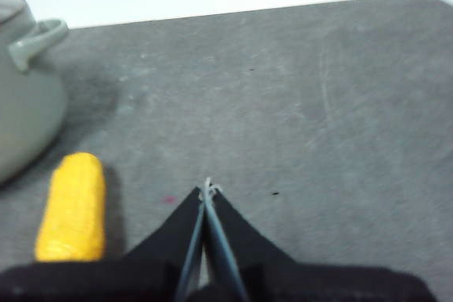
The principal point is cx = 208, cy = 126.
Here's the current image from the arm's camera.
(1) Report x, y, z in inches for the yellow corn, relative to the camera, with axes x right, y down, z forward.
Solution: [-3.5, 2.8, 9.1]
